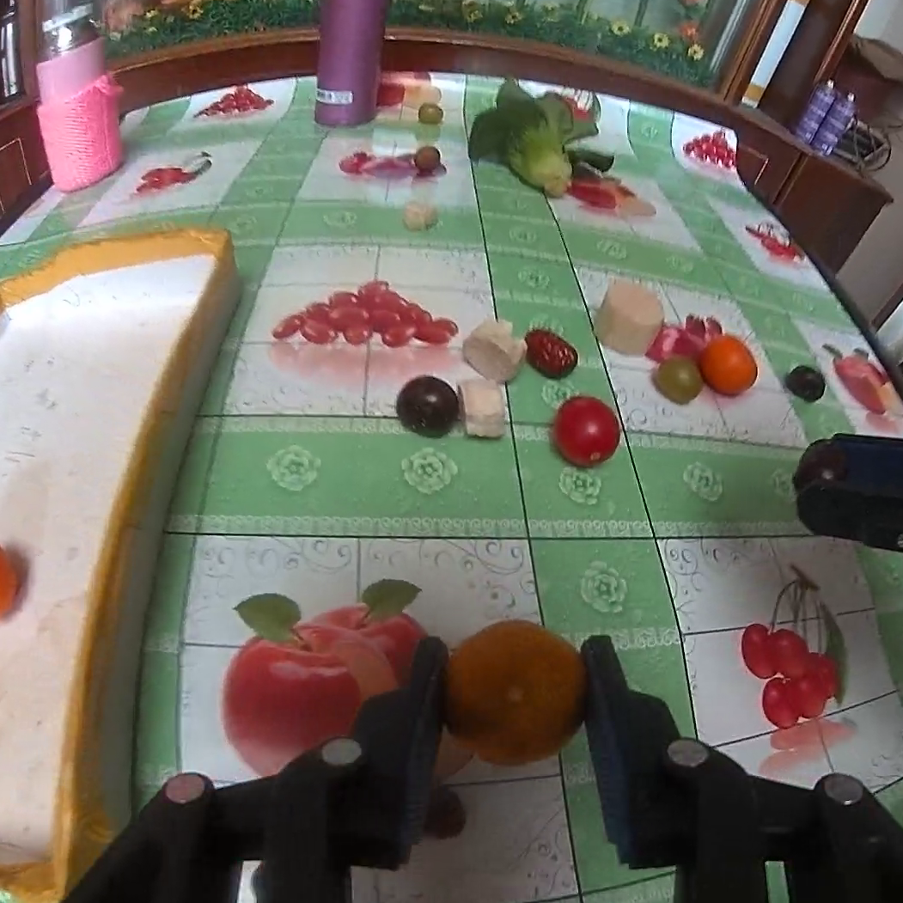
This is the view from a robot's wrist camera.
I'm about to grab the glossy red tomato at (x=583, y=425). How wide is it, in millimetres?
29 mm

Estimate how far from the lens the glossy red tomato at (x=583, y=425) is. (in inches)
8.8 in

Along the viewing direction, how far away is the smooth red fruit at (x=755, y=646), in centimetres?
21.2 cm

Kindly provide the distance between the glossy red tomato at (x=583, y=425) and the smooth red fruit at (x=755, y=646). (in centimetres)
12.4 cm

